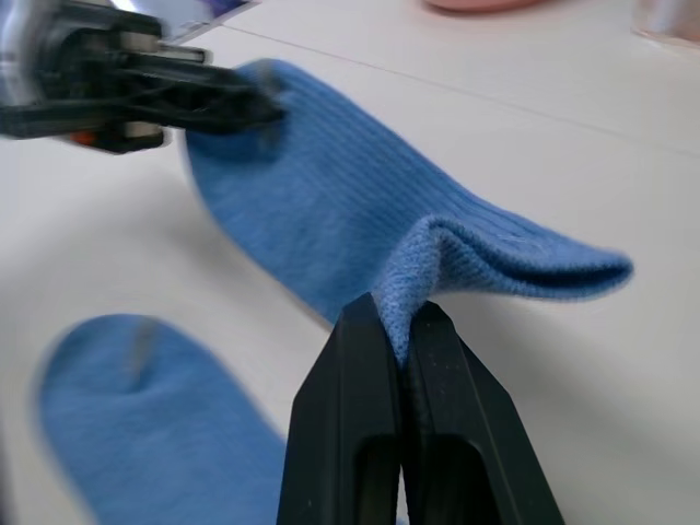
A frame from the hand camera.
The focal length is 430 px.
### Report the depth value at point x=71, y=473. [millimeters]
The depth is 190 mm.

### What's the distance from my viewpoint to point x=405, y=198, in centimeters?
About 14.2 cm.

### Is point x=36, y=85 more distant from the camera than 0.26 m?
Nope

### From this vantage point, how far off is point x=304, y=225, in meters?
I'd say 0.179 m.

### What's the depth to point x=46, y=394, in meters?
About 0.218 m.

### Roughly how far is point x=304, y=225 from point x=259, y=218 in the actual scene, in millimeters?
Close to 29 mm.

